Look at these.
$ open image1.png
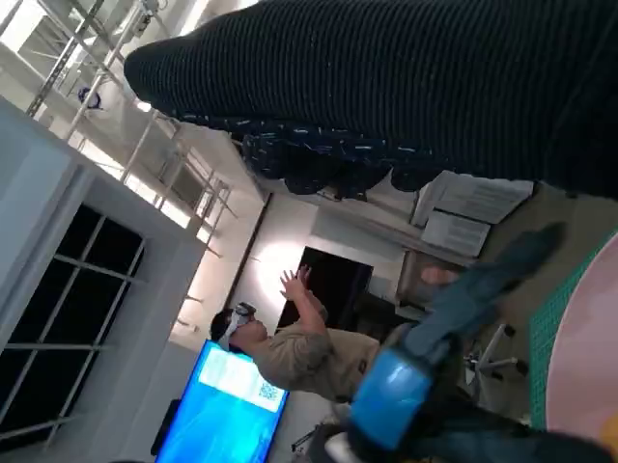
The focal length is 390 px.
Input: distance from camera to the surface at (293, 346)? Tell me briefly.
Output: The camera depth at the surface at (293, 346) is 137.7 cm.
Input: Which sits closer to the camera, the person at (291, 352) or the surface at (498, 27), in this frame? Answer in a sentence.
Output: The person at (291, 352) and the surface at (498, 27) differ in depth, and the closer of them is the surface at (498, 27).
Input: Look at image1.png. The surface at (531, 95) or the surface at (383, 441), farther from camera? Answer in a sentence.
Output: Of the surface at (531, 95) and the surface at (383, 441), the one sitting further away is the surface at (383, 441).
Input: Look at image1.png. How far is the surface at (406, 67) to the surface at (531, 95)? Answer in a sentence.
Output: As the crow flies, the surface at (406, 67) to the surface at (531, 95) is 2.7 cm.
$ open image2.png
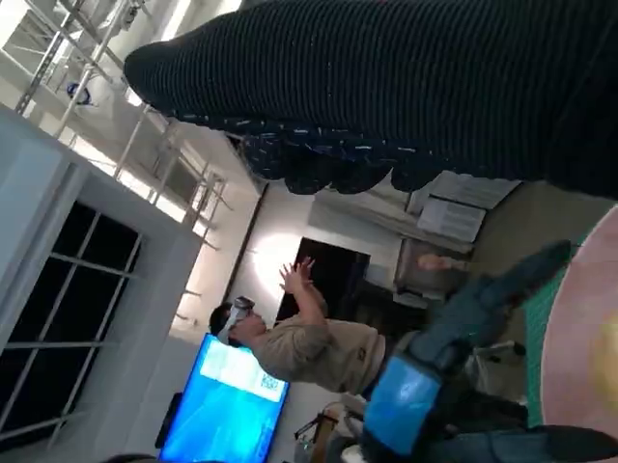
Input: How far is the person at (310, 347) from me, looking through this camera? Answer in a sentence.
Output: From where the picture was taken, the person at (310, 347) is about 128.6 cm away.
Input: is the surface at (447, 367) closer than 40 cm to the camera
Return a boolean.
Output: True
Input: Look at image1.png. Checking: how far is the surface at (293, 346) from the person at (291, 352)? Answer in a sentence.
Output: The person at (291, 352) lies at a distance from the surface at (293, 346) of about 2.2 cm.
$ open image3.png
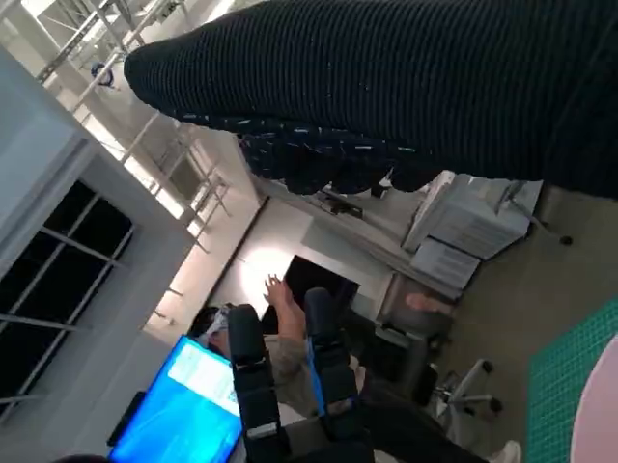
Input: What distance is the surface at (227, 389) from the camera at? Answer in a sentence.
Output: The z-distance from the camera to the surface at (227, 389) is 302.8 cm.
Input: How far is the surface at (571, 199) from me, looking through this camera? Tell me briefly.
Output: The surface at (571, 199) sits 252.4 cm from the camera.
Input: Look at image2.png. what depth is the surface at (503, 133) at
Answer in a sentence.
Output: As far as I can tell, the surface at (503, 133) is 8.4 cm from the camera.
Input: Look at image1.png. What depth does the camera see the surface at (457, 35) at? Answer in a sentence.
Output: The surface at (457, 35) appears at a camera distance of 8.4 cm.
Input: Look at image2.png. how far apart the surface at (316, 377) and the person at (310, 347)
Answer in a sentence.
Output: The person at (310, 347) lies at a distance from the surface at (316, 377) of about 15.1 cm.
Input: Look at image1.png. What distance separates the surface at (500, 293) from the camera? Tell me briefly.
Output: The depth of the surface at (500, 293) is 19.0 cm.
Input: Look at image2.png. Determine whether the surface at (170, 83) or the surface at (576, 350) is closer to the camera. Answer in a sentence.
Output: Of the surface at (170, 83) and the surface at (576, 350), the lower depth value goes to the surface at (170, 83).
